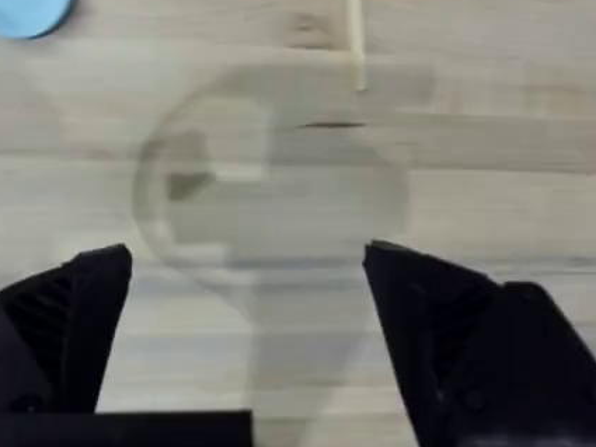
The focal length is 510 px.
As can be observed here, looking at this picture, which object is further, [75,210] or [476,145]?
[476,145]

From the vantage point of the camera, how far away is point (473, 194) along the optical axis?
46.5 cm

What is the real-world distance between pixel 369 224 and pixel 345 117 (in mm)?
94

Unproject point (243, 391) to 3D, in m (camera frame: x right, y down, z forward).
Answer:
(-0.049, 0.150, 0.454)

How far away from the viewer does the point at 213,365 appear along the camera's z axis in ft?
1.454

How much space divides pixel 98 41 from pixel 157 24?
0.153 feet

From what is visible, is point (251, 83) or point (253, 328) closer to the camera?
point (251, 83)

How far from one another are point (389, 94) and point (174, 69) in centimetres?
17.5

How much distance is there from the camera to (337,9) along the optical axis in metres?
0.410

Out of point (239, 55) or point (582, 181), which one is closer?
point (239, 55)

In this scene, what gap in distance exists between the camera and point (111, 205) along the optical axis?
400mm

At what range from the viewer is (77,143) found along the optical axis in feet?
1.267

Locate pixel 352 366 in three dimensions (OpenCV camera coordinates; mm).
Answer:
(48, 130, 472)

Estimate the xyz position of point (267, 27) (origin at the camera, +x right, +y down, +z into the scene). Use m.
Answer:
(-0.025, -0.154, 0.401)

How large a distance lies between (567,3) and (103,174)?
0.406 meters

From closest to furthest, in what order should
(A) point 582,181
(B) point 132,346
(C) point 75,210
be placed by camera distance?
(C) point 75,210, (B) point 132,346, (A) point 582,181

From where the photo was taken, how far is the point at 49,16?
1.175 feet

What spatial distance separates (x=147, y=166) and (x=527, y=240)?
341 mm

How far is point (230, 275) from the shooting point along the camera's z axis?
16.99 inches

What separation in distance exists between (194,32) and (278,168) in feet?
0.410

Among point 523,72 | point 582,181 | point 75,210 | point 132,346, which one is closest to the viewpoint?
point 75,210

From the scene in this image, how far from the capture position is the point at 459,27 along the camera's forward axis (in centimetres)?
43.4

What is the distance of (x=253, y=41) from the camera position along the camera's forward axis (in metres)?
0.401
